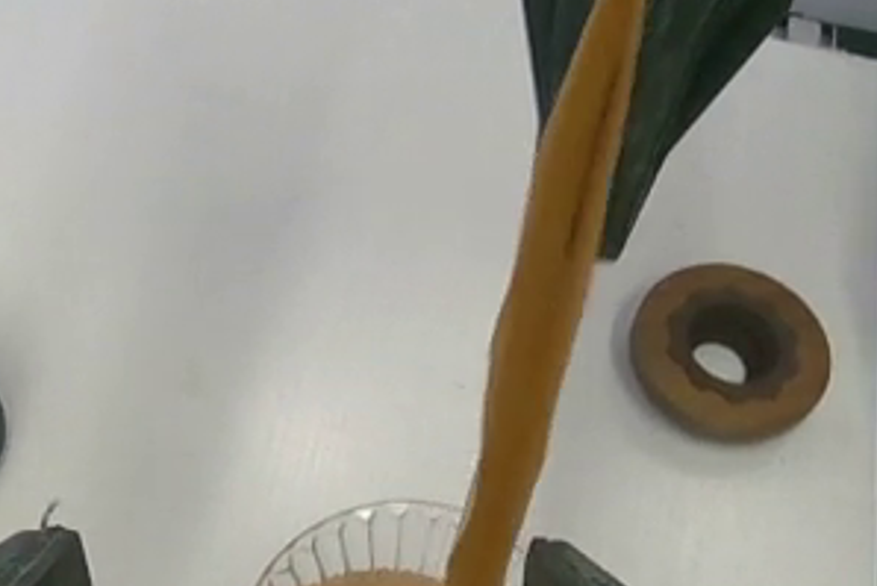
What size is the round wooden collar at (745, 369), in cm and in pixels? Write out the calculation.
Real size: about 9.8 cm
Endpoints: (659, 282), (798, 422)
Size in pixels = sqrt((798 - 659)^2 + (422 - 282)^2) = 197 px
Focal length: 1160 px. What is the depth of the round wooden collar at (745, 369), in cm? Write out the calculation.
Distance from the camera = focal length * real size / size in pixels = 1160 * 9.8 / 197 = 57.7 cm
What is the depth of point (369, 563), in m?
0.36
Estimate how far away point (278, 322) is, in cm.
60.2
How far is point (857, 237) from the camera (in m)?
0.65
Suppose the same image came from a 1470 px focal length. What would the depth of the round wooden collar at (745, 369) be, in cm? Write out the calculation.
Distance from the camera = focal length * real size / size in pixels = 1470 * 9.8 / 197 = 73.1 cm
